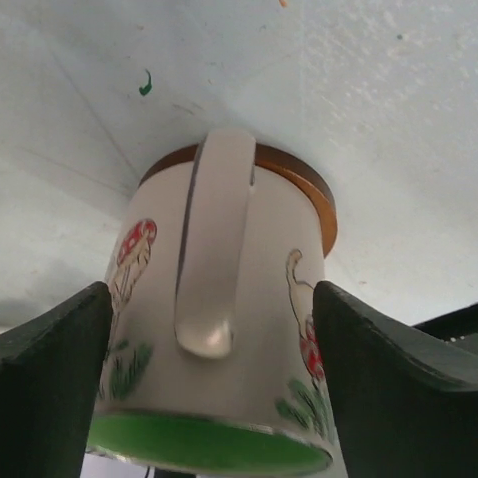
For alignment with the mug, what lateral step should the arm take, in cm?
right 0.1
